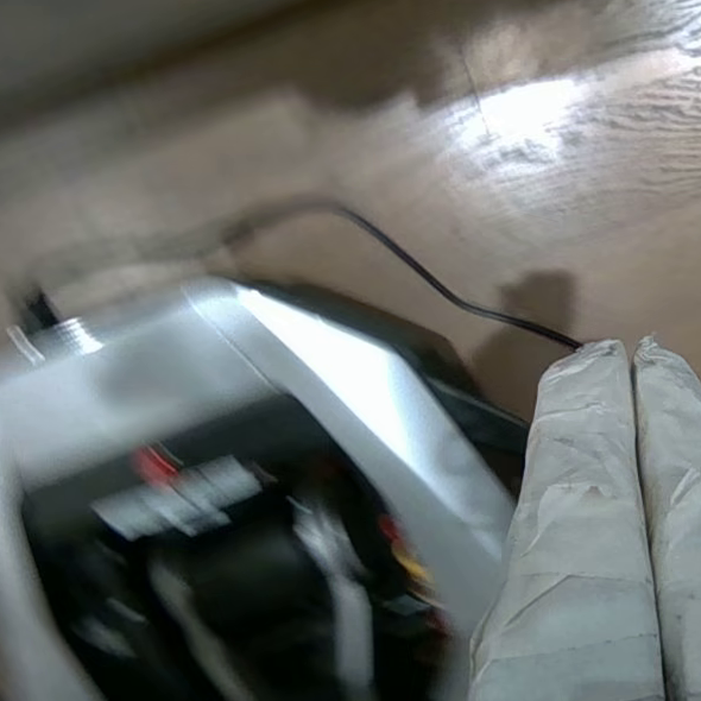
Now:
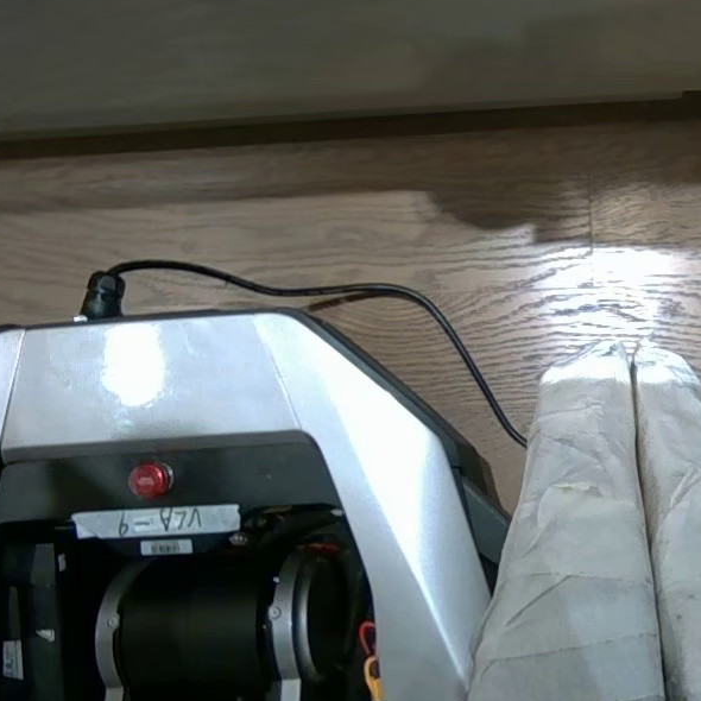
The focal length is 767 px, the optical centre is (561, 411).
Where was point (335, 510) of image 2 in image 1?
[331, 446]
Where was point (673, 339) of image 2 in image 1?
[583, 170]
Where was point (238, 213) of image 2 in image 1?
[118, 171]
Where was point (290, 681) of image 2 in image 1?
[345, 586]
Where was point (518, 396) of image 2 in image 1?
[457, 269]
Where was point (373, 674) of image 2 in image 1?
[409, 558]
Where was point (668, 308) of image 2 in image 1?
[570, 141]
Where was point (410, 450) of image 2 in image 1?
[377, 373]
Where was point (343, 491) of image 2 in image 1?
[334, 429]
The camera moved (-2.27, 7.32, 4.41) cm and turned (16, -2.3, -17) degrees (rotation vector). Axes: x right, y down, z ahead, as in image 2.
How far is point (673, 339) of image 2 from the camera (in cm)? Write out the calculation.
Same point in image 1: (583, 170)
Lens distortion: small
Corrected for the turn = (583, 170) rotated by (-16, 2.3, 17) degrees = (648, 409)
Disparity in y = 409 − 339 = 70 px
Pixels from centre = 409 − 411 = -2 px
Depth = (focal length × move down − pixels from centre × move ahead) / disparity = (767 × 7.32 − (-2) × 4.41) / 70 = (5614.44 − (-8.82)) / 70 = 5623.26 / 70 = 80.3 cm
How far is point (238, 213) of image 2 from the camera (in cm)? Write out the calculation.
Same point in image 1: (118, 171)
Lens distortion: small
Corrected for the turn = (118, 171) rotated by (-16, 2.3, 17) degrees = (236, 289)
Disparity in y = 289 − 213 = 76 px
Pixels from centre = 289 − 411 = -122 px
Depth = (focal length × move down − pixels from centre × move ahead) / disparity = (767 × 7.32 − (-122) × 4.41) / 76 = (5614.44 − (-538.02)) / 76 = 6152.46 / 76 = 81.0 cm
